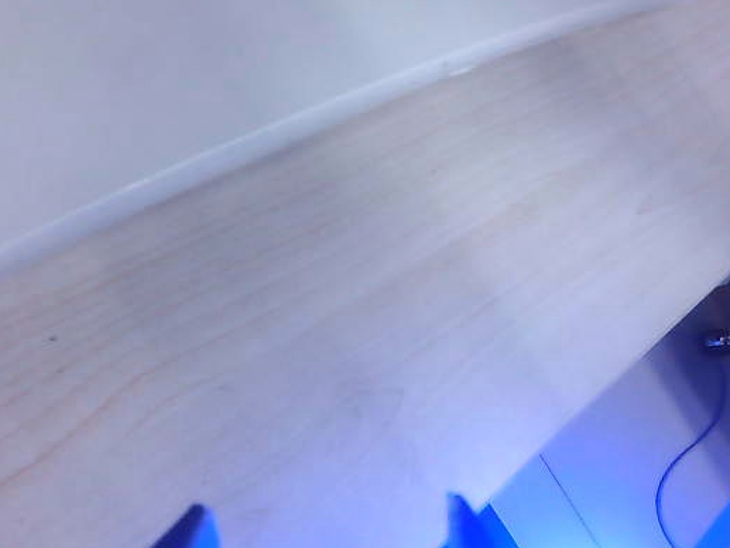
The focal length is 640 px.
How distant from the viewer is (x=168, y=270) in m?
0.237

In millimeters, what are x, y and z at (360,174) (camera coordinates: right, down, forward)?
(-2, -44, 279)

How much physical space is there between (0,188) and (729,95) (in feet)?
1.333

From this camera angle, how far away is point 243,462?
0.227 meters

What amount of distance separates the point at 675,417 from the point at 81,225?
53.39 inches

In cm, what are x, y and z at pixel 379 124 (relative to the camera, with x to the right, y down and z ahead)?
(0.6, -6.8, 29.0)

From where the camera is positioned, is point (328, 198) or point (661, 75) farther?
point (661, 75)

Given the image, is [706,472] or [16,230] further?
[706,472]

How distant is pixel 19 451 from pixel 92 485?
0.024 m

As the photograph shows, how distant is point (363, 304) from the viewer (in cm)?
26.1

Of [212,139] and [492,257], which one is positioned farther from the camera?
[492,257]

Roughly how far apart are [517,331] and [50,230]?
0.631ft

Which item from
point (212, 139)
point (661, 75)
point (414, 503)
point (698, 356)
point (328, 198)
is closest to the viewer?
point (212, 139)

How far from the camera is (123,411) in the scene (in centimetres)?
21.8

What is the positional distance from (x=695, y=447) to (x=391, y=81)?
1.317m

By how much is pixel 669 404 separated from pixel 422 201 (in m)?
1.213

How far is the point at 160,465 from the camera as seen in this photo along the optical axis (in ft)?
0.712

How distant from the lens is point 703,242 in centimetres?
34.9

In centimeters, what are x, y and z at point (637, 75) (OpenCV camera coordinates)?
(16.0, -11.6, 36.8)

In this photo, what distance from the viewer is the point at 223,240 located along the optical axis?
0.248m

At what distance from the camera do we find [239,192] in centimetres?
25.6

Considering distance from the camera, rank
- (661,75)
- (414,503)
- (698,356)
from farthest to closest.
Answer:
(698,356)
(661,75)
(414,503)

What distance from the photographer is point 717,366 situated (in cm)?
138.0
